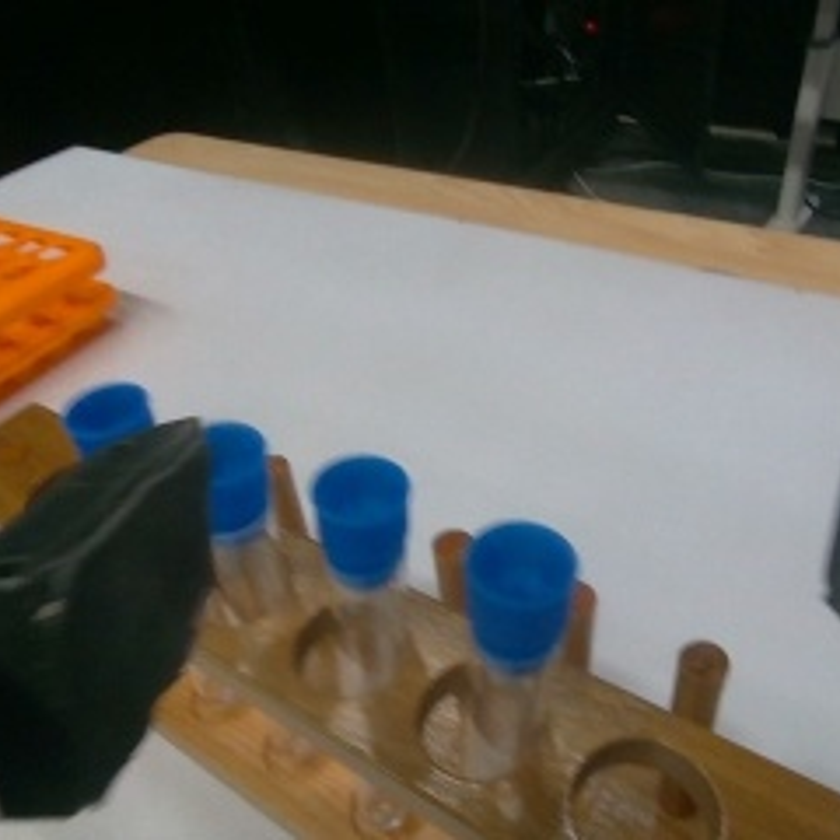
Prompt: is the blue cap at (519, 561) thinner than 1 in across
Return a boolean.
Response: true

